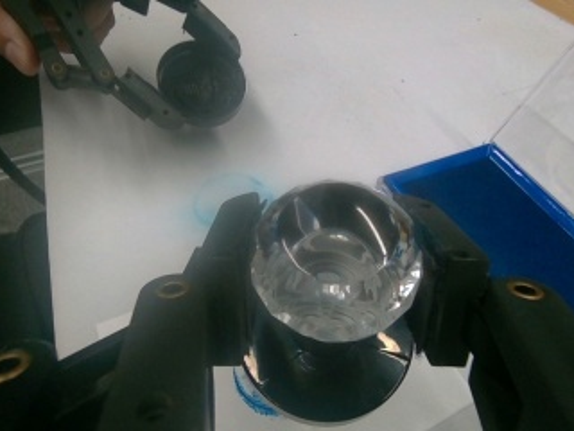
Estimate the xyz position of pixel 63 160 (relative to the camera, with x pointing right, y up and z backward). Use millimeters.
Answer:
(-149, 37, -262)

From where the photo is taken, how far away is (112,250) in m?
0.218

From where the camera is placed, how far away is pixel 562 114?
29.5 cm

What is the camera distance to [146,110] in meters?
0.220

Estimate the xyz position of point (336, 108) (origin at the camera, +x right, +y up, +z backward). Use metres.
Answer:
(0.038, 0.082, -0.299)

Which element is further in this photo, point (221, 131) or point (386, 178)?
point (221, 131)

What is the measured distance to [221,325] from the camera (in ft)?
0.248

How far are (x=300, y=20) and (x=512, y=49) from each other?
0.202 meters

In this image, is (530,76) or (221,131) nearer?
(221,131)

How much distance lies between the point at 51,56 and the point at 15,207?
3.190 feet

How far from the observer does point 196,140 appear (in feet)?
0.900

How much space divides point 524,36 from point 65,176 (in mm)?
419

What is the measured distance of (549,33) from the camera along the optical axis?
1.237 ft

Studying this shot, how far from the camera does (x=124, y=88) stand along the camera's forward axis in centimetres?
21.4

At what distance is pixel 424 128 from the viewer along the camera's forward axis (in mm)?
285

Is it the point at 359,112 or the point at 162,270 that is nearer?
the point at 162,270

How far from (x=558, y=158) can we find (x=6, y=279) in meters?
0.390
